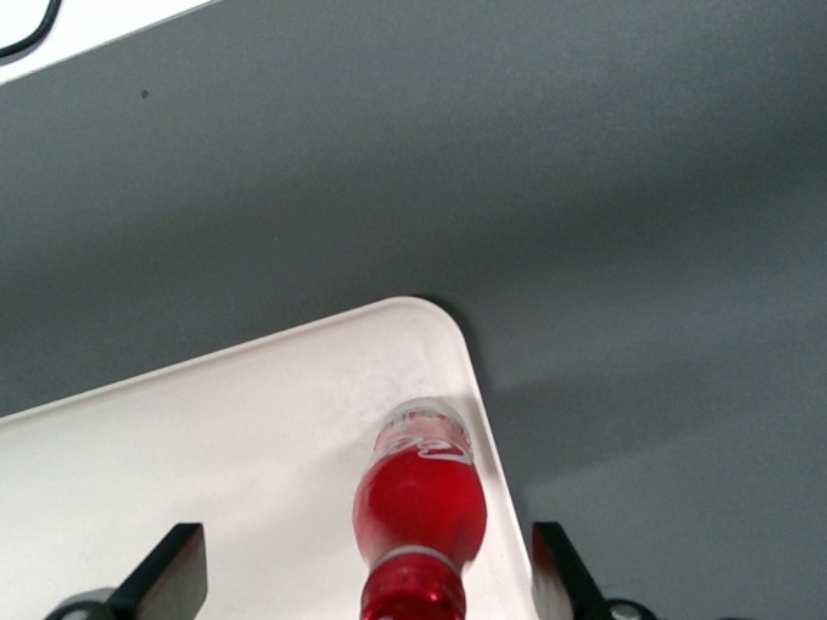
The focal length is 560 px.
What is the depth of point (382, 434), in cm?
29.1
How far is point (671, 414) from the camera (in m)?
0.308
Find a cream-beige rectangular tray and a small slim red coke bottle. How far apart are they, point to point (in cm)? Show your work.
Cream-beige rectangular tray: pixel (244, 439), depth: about 31.6 cm
Small slim red coke bottle: pixel (421, 507), depth: about 19.5 cm
Difference in the image plane: about 9.6 cm
Depth difference = 31.6 - 19.5 = 12.1 cm
Distance = sqrt(difference in the image plane^2 + depth difference^2) = sqrt(9.6^2 + 12.1^2) = 15.4 cm
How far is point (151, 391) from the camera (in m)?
0.315
